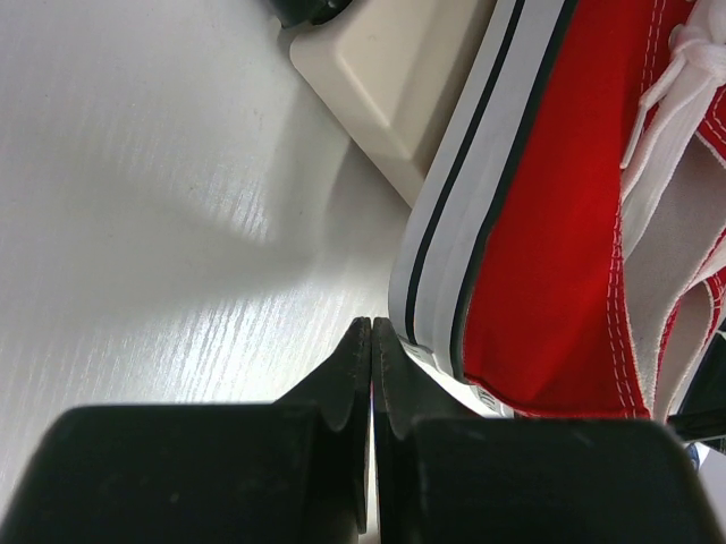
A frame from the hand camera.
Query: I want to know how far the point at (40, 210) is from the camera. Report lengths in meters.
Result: 0.107
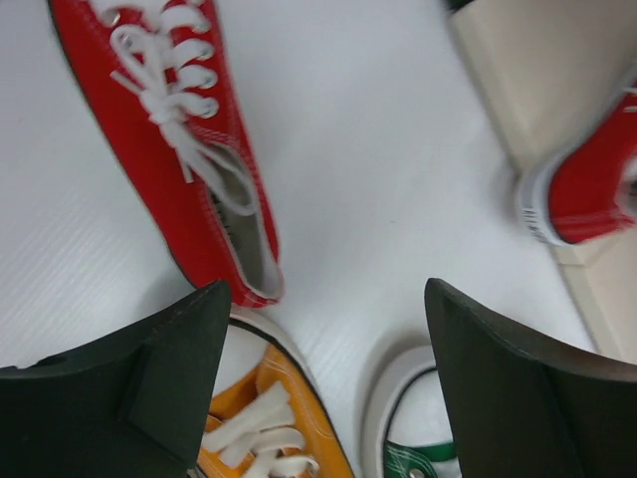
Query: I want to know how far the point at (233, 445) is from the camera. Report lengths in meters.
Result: 0.208
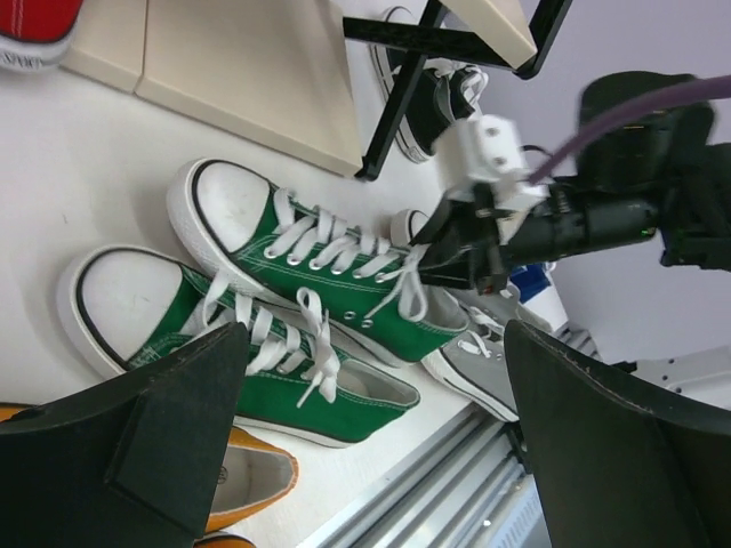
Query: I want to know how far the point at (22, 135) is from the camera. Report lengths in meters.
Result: 0.290
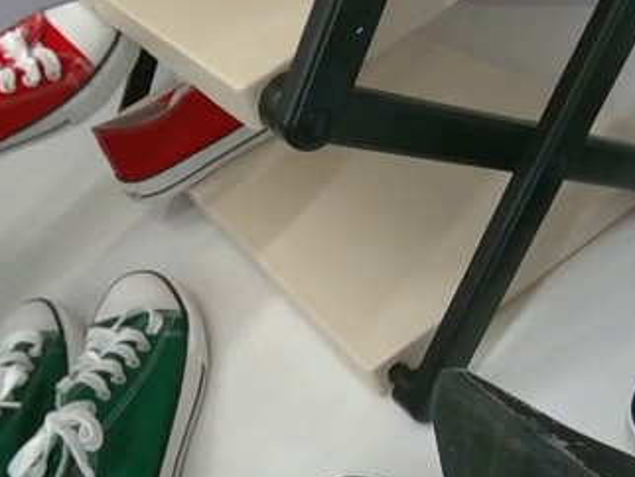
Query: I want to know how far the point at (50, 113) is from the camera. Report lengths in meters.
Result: 0.506
